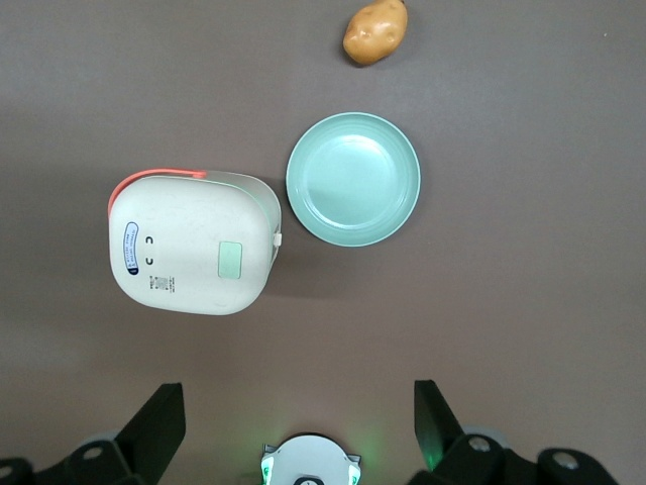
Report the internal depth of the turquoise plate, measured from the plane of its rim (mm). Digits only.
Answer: 16
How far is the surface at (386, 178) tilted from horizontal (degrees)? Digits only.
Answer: 4
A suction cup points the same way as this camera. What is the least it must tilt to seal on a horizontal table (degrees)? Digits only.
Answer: 15
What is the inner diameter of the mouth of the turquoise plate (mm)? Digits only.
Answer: 185
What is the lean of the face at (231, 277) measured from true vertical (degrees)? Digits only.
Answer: 82
